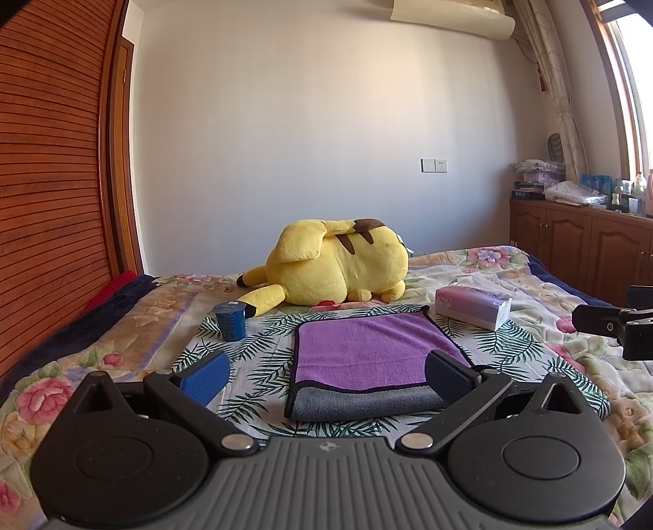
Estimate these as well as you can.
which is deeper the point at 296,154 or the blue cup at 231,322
The point at 296,154.
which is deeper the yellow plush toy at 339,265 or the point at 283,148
The point at 283,148.
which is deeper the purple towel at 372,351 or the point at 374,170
The point at 374,170.
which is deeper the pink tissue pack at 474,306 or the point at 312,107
The point at 312,107.
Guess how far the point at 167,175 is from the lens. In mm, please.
1628 millimeters.
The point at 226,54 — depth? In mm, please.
1429 millimeters.
